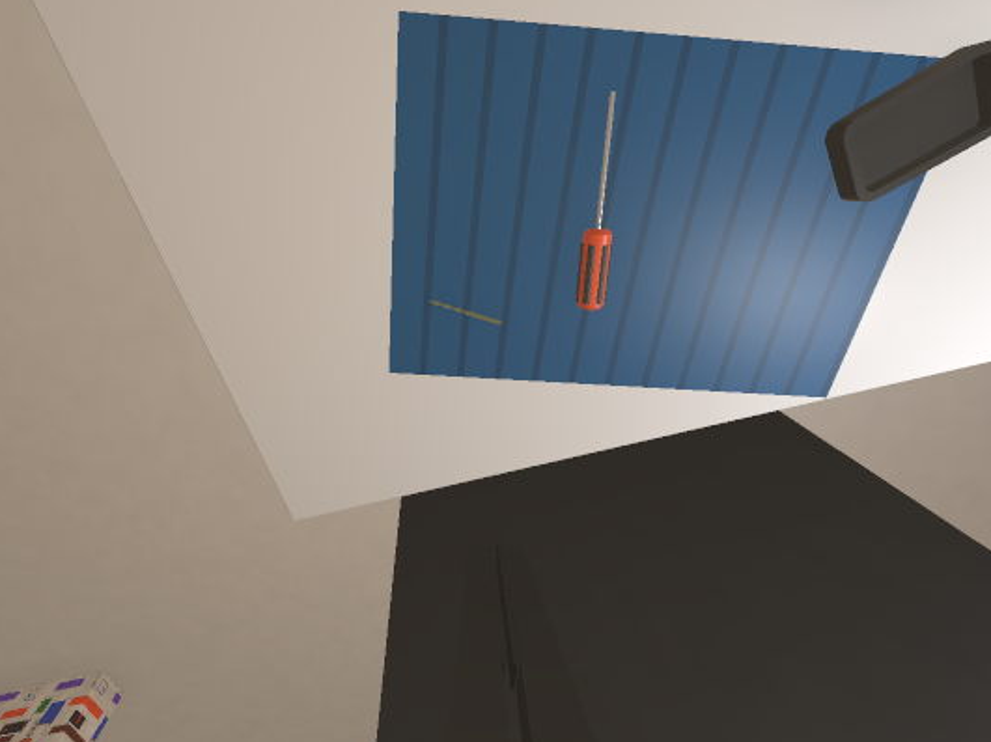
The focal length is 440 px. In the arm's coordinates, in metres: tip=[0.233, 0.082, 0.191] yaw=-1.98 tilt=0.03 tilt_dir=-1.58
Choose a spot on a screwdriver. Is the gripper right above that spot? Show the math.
Screwdriver: at (596, 243)
Going straight down, the gripper lands at: (449, 278)
Gap right in the image ≈ 0.103 m
Gap up in the image ≈ 0.029 m
Image right, in the arm's axes = (cos(yaw), sin(yaw)) = (cos(-1.98), sin(-1.98)) = (-0.398, -0.917)
Image up, in the arm's axes = (-sin(yaw), cos(yaw)) = (0.917, -0.398)
Move = gap right · image right + gap up · image up = 0.103 · (-0.398, -0.917) + 0.029 · (0.917, -0.398) = (-0.014, -0.106) m
Target = tip + move = (0.233, 0.082) + (-0.014, -0.106) = (0.219, -0.024) m
Distance to move = √((-0.014)² + (-0.106)²) = 0.107 m
Lined up (within 0.02 m)? 0.107 ≥ 0.02, so no
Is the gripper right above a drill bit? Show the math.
Drill bit: at (467, 312)
Going straight down, the gripper lands at: (449, 278)
Gap right in the image ≈ 0.015 m
Gap up in the image ≈ -0.026 m
Image right, in the arm's axes = (cos(yaw), sin(yaw)) = (cos(-1.98), sin(-1.98)) = (-0.398, -0.917)
Image up, in the arm's axes = (-sin(yaw), cos(yaw)) = (0.917, -0.398)
Move = gap right · image right + gap up · image up = 0.015 · (-0.398, -0.917) + (-0.026) · (0.917, -0.398) = (-0.030, -0.003) m
Target = tip + move = (0.233, 0.082) + (-0.030, -0.003) = (0.203, 0.079) m
Distance to move = √((-0.030)² + (-0.003)²) = 0.030 m
Lined up (within 0.02 m)? 0.030 ≥ 0.02, so no
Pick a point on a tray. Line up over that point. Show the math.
Tray: at (921, 122)
Going straight down, the gripper lands at: (449, 278)
Gap right in the image ≈ 0.319 m
Gap up in the image ≈ 0.107 m
Image right, in the arm's axes = (cos(yaw), sin(yaw)) = (cos(-1.98), sin(-1.98)) = (-0.398, -0.917)
Image up, in the arm's axes = (-sin(yaw), cos(yaw)) = (0.917, -0.398)
Move = gap right · image right + gap up · image up = 0.319 · (-0.398, -0.917) + 0.107 · (0.917, -0.398) = (-0.029, -0.335) m
Target = tip + move = (0.233, 0.082) + (-0.029, -0.335) = (0.204, -0.253) m
Distance to move = √((-0.029)² + (-0.335)²) = 0.336 m
Already lined up (within 0.02 m)? 0.336 ≥ 0.02, so no
